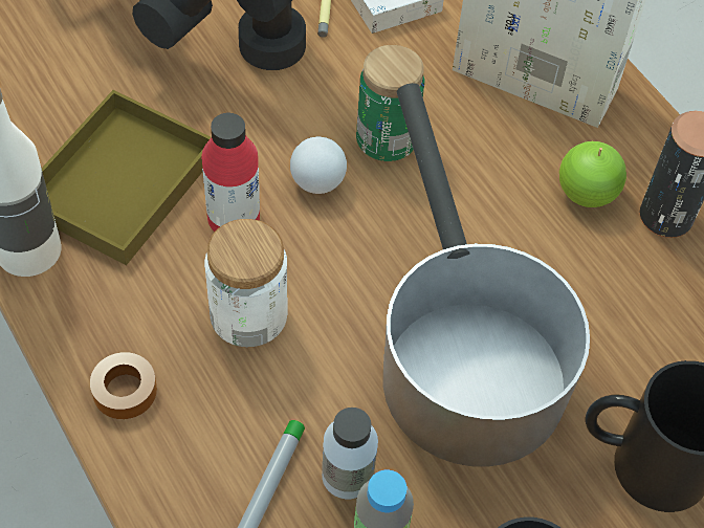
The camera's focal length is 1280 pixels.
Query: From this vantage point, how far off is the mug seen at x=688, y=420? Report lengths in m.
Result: About 1.105 m
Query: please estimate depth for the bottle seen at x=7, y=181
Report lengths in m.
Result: About 1.073 m
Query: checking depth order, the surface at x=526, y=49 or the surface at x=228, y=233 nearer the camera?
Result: The surface at x=228, y=233
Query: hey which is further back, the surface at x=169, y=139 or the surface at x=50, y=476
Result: The surface at x=50, y=476
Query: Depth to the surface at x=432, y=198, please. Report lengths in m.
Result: About 1.133 m
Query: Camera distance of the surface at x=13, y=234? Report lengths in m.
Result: About 1.131 m
